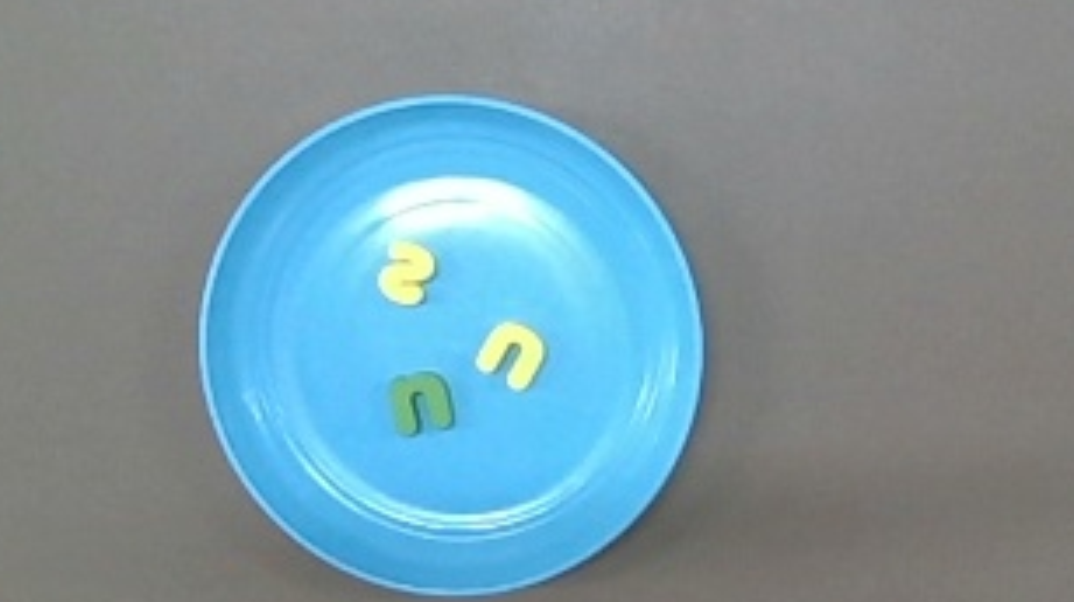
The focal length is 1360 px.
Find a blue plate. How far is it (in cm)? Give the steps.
Location: (453, 327)
Endpoints: (201, 346), (701, 346)
Apparent size = 701 − 201 = 500 px
Real size ≈ 19.7 cm
Distance = focal length × real size ÷ apparent size = 1360 × 19.7 ÷ 500 = 53.6 cm
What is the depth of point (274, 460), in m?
0.544
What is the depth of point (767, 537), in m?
0.564
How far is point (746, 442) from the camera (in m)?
0.560
